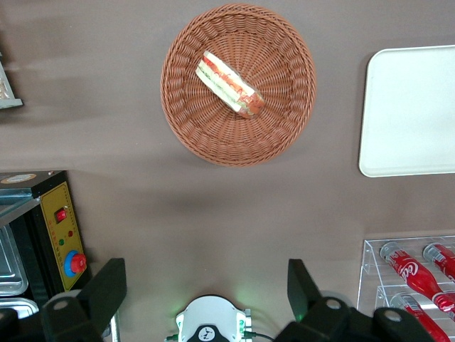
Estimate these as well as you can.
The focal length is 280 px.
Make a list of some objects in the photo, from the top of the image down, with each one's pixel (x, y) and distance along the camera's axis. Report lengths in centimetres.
round brown wicker basket: [269, 53], 53.9 cm
wrapped sandwich: [222, 80], 47.9 cm
white rectangular tray: [409, 123], 59.2 cm
red soda bottle: [417, 277], 58.3 cm
clear plastic bin: [379, 283], 72.3 cm
red soda bottle: [406, 302], 63.5 cm

